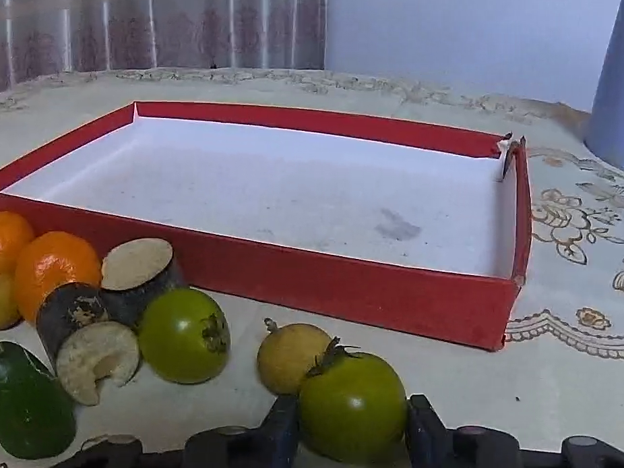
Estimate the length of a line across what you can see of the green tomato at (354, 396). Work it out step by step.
Real span ≈ 3.5 cm
Edge pixels: (341, 461), (364, 353)
Apparent span = sqrt((364 - 341)^2 + (461 - 353)^2) = 110 px
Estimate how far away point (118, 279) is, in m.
0.189
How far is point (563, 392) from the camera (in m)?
0.188
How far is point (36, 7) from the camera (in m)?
0.763
